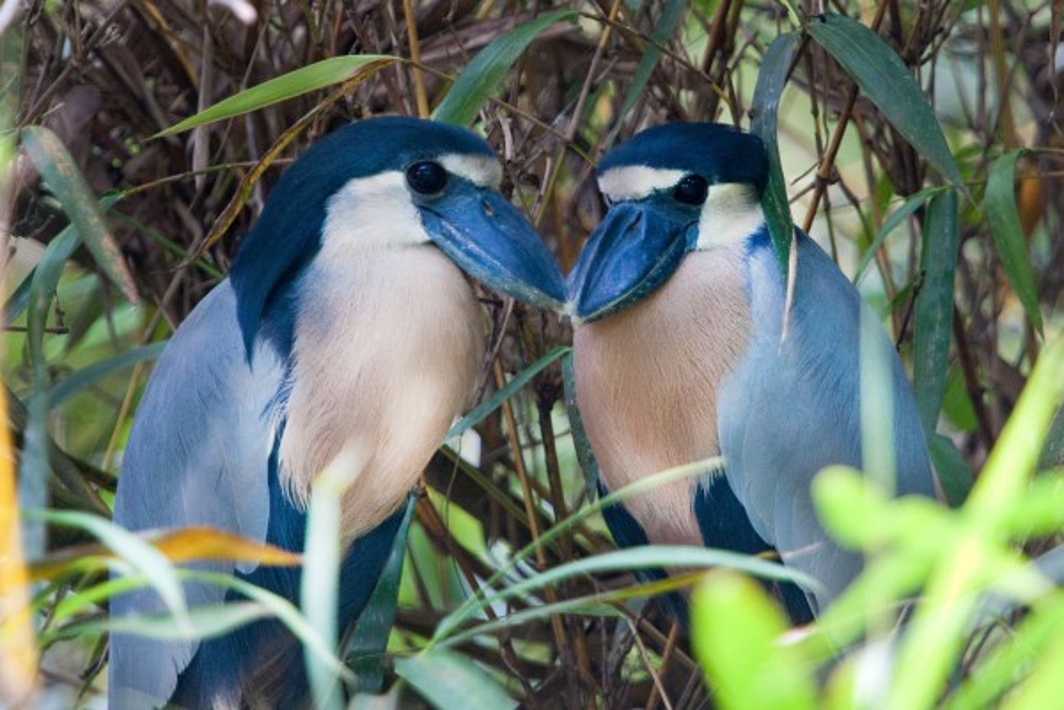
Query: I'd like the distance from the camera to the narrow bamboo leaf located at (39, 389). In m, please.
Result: 1.25
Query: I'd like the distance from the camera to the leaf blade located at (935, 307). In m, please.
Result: 1.61
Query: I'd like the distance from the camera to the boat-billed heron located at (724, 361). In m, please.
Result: 1.58
